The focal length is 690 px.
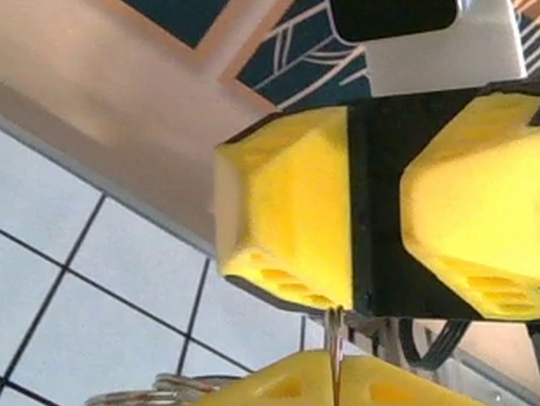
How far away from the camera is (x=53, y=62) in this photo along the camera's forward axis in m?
0.61

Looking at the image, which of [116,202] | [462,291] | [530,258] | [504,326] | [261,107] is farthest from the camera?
[504,326]

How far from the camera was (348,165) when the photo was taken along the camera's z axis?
199 mm

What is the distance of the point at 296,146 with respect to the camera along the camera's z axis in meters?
0.17

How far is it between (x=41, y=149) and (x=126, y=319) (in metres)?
0.17

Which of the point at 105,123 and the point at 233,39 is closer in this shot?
the point at 233,39

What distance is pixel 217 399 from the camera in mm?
80

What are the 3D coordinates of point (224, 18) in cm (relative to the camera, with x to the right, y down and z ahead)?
(-3.8, -15.4, 57.2)

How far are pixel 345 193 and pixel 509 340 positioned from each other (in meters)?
0.61

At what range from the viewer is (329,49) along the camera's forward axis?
1.903 ft

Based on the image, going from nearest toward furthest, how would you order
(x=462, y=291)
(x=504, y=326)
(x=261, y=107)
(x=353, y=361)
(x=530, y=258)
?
(x=353, y=361)
(x=530, y=258)
(x=462, y=291)
(x=261, y=107)
(x=504, y=326)

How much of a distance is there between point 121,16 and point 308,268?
1.517ft

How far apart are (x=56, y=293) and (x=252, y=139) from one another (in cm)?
33.2

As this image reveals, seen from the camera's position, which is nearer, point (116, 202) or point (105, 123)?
point (116, 202)

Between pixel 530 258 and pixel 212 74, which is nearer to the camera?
pixel 530 258

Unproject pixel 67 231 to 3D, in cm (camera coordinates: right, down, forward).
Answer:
(-14.6, 2.0, 51.5)

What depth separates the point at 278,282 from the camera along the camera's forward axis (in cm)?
17.5

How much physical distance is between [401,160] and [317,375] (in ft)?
0.43

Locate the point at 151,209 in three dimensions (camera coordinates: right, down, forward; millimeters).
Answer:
(-99, 4, 592)

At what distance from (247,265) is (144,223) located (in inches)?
16.63

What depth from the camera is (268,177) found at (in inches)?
6.05

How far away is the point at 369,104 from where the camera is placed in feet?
0.70

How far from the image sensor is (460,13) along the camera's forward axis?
20.1 cm
